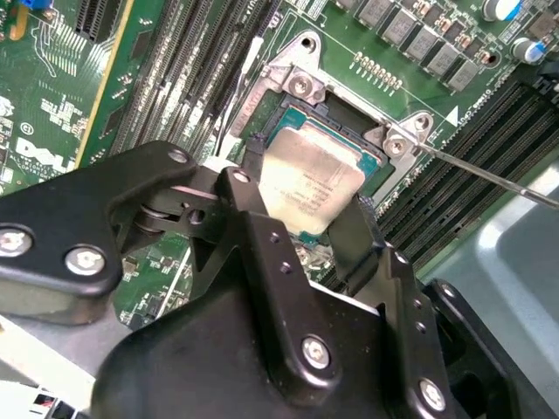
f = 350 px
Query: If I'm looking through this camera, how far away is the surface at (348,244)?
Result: 13.6 cm
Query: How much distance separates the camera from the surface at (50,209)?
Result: 6.6 cm
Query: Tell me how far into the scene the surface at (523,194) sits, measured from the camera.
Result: 9.8 cm
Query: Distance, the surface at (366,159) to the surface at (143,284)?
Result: 13.7 cm
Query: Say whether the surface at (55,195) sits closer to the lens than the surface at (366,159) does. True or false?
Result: true
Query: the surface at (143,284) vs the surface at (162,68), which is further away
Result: the surface at (143,284)
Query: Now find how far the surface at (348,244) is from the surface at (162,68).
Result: 9.7 cm
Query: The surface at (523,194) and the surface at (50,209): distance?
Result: 11.8 cm
